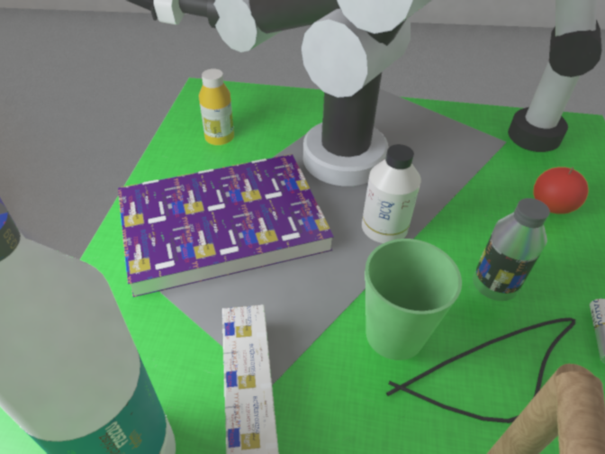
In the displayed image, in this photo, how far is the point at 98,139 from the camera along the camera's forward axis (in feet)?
6.773

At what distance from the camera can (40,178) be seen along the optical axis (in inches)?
74.21

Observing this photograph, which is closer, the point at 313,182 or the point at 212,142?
the point at 313,182

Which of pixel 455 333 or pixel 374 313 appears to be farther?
pixel 455 333

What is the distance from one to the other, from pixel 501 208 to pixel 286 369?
377 mm

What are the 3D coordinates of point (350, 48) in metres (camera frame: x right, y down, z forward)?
(0.054, -0.201, 0.562)

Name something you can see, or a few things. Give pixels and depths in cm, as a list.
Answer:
- bottle (49, 340): 25.2 cm
- cup (408, 287): 53.7 cm

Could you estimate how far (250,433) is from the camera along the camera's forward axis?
0.430 metres

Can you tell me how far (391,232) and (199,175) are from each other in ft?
0.887

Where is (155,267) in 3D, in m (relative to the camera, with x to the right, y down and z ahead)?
(-0.171, 0.046, 0.567)

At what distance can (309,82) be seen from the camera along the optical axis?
2.400 m

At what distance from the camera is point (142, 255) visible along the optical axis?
1.897 ft

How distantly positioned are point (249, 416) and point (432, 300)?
218mm

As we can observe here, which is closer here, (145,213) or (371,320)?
(371,320)

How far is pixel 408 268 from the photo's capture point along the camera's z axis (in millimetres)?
521

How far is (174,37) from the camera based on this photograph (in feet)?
8.867

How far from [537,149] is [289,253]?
429 millimetres

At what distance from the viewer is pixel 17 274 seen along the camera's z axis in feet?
0.782
